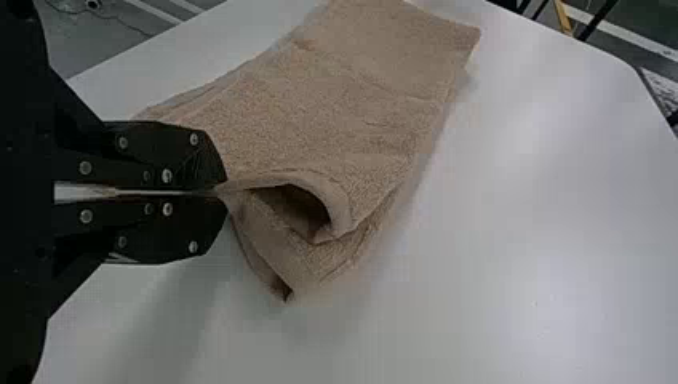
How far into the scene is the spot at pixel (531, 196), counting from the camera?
About 30.6 centimeters.
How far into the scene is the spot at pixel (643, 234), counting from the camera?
About 31.2 centimeters.
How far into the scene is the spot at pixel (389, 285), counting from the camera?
About 21.1 centimeters.
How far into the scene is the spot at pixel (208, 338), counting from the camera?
About 16.7 centimeters.
